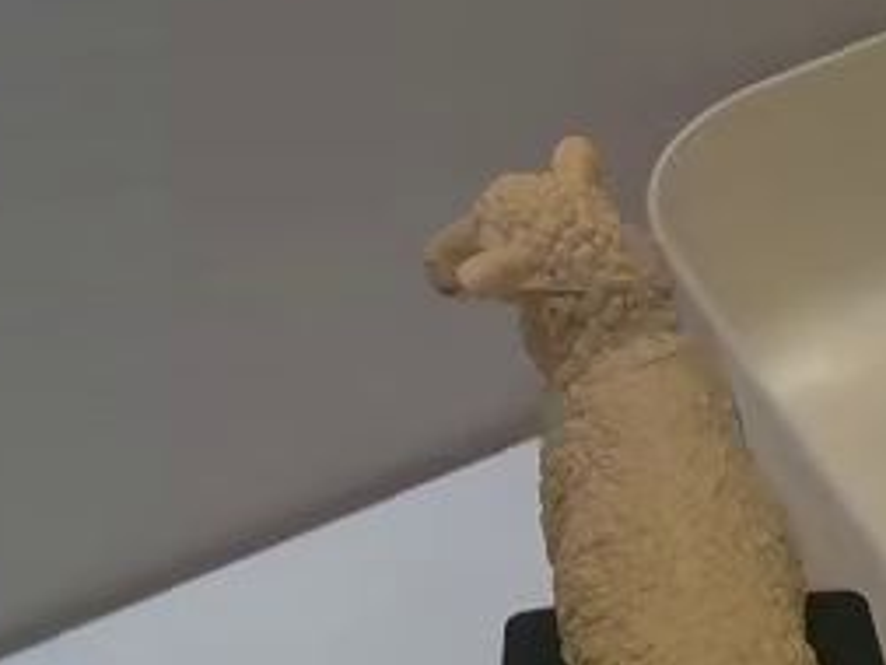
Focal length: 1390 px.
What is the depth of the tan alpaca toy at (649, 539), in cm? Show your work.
Real size ≈ 2.8 cm
Edge pixels: (549, 568), (775, 504)
Size in pixels = sqrt((775 - 549)^2 + (568 - 504)^2) = 235 px
Distance from the camera = focal length * real size / size in pixels = 1390 * 2.8 / 235 = 16.6 cm
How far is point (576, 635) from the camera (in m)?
0.159
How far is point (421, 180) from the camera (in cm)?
32.5
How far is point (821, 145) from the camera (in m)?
0.357
